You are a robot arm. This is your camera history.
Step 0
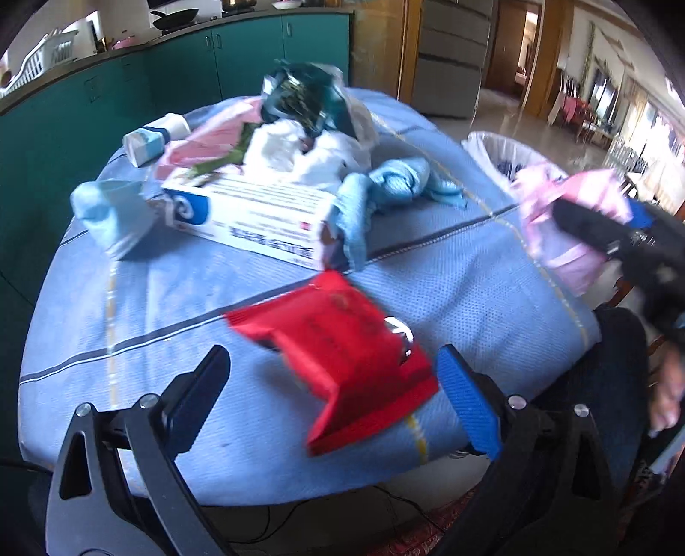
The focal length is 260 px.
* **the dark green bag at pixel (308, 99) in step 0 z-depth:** 0.149 m
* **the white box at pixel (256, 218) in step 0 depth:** 0.146 m
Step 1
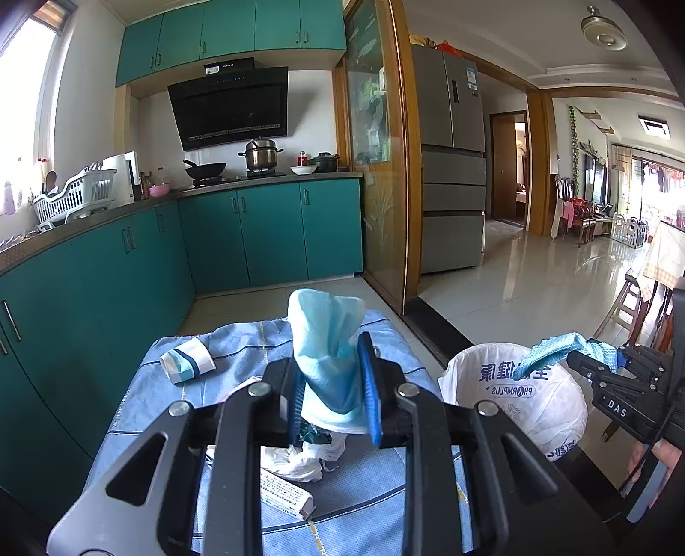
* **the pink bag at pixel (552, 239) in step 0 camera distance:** 0.099 m
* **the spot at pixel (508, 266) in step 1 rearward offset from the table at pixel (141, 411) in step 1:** 1.786 m
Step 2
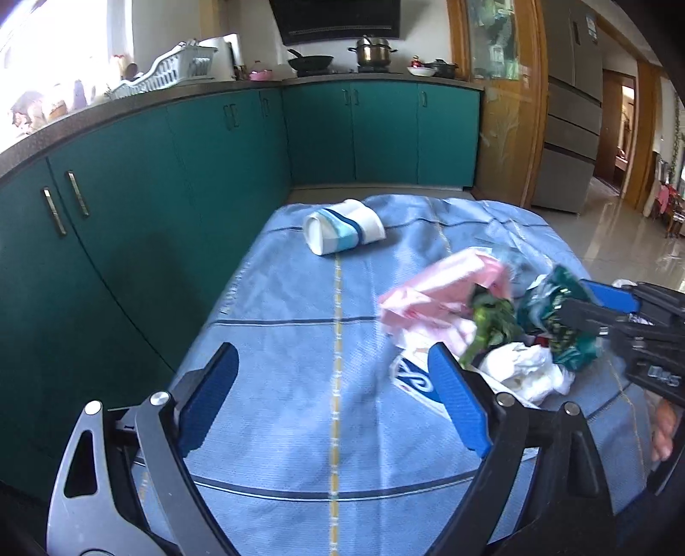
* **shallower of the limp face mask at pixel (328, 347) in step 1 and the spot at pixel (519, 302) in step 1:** The limp face mask at pixel (328, 347) in step 1
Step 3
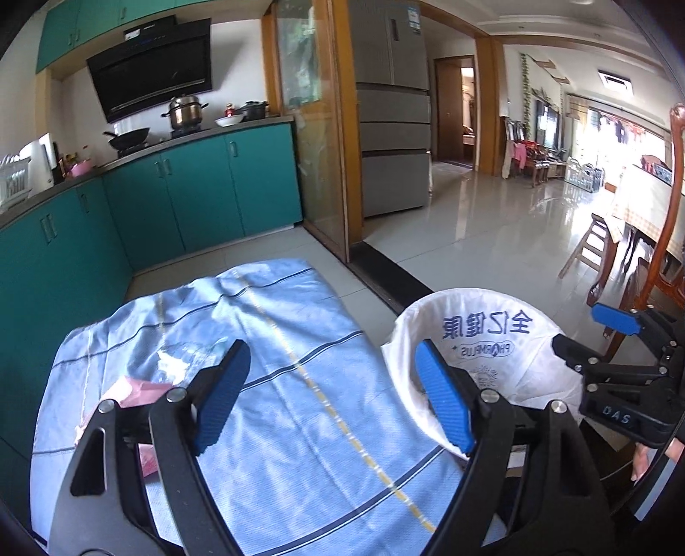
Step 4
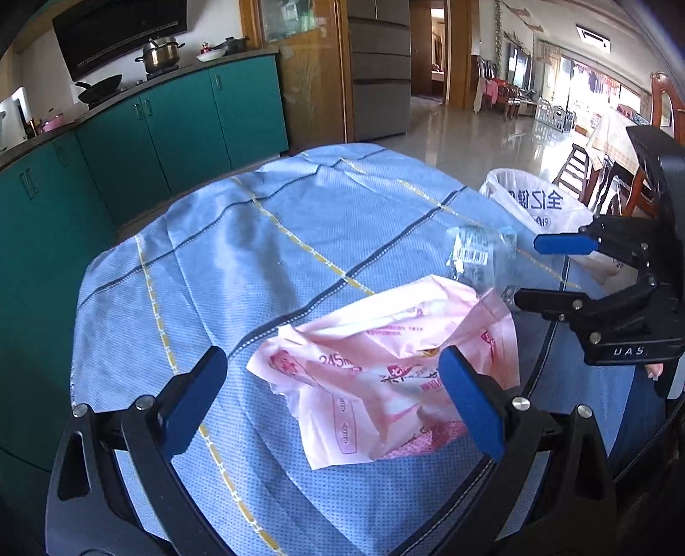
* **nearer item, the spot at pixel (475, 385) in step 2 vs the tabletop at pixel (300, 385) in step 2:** The spot at pixel (475, 385) in step 2
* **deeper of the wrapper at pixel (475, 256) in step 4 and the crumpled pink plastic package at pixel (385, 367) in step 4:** The wrapper
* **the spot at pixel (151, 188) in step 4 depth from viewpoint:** 1.241 m
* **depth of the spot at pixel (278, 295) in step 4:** 0.201 m
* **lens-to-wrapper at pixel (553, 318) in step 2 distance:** 0.146 m
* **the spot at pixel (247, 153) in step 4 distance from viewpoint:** 1.513 m
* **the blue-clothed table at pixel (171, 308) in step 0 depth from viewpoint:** 0.143 m
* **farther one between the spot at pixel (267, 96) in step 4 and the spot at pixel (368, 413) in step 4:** The spot at pixel (267, 96) in step 4
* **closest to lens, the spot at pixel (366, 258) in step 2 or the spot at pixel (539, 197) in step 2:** The spot at pixel (366, 258) in step 2
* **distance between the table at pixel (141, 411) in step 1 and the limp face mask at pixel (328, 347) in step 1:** 0.410 m
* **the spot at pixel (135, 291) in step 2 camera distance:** 0.459 m
